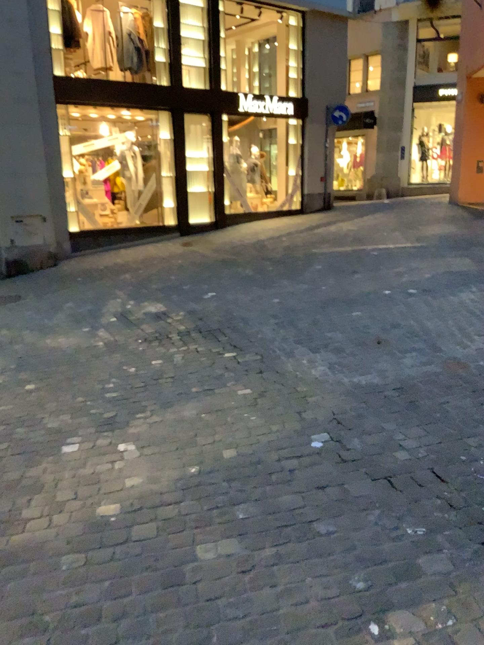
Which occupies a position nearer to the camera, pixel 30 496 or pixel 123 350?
pixel 30 496

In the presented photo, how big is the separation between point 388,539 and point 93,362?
318cm

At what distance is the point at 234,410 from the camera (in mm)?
3328

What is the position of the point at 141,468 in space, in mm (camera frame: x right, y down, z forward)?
(-500, 768, 2689)

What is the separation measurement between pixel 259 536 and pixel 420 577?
1.97ft

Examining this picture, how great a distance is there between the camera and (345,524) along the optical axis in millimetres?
2102

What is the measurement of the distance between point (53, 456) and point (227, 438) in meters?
0.95

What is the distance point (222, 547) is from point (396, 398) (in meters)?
1.61

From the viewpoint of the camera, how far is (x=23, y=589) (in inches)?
75.0

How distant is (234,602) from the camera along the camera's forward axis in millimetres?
1774

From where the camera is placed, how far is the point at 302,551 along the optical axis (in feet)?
6.47

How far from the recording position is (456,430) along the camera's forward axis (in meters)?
2.77

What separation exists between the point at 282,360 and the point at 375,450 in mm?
1572

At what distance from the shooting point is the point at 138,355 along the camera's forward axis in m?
4.65

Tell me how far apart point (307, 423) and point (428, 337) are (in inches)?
66.8

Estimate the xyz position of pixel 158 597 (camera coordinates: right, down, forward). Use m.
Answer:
(-0.28, 0.95, 1.82)

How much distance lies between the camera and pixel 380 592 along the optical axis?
175 cm

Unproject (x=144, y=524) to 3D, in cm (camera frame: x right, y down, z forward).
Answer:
(-40, 86, 222)

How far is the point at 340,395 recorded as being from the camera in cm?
338
